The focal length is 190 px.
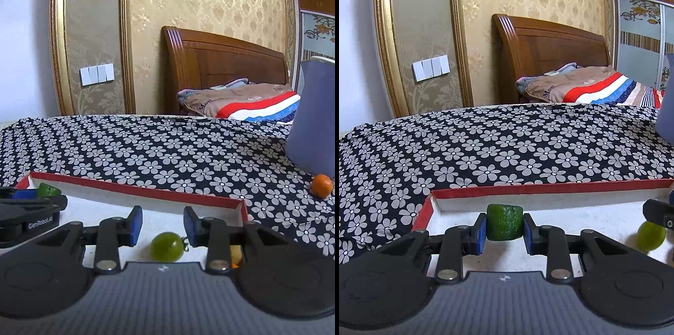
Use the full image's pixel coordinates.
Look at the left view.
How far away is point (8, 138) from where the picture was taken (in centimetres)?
45.4

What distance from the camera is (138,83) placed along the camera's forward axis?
1.033m

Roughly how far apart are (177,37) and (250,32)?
3.175 ft

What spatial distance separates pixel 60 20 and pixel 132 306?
39.44 inches

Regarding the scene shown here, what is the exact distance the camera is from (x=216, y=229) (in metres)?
0.085

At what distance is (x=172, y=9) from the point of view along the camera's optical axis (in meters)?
0.900

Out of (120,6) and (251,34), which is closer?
(120,6)

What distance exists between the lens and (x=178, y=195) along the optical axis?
0.224 meters

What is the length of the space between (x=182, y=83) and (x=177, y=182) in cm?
91.2

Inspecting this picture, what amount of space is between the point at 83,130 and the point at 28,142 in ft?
0.561

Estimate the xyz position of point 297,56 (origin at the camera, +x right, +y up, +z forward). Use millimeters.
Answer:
(1999, 1674, 2061)

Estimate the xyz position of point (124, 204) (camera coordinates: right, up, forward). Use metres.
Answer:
(-0.057, -0.048, 0.245)

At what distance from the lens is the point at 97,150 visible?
0.386 m

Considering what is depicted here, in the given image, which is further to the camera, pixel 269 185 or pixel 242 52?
pixel 242 52

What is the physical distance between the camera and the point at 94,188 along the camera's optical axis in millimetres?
244

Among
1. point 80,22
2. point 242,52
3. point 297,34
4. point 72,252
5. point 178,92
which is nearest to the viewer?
point 72,252

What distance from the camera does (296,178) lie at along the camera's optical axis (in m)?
0.302

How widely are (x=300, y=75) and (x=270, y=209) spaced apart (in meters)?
3.309

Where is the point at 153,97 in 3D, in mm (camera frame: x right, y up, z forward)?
(-84, 436, 1129)

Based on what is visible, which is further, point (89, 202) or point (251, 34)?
point (251, 34)

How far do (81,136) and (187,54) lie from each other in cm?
91.0

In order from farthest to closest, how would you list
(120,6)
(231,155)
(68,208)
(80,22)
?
1. (120,6)
2. (80,22)
3. (231,155)
4. (68,208)

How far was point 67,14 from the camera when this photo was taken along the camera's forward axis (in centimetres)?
58.9
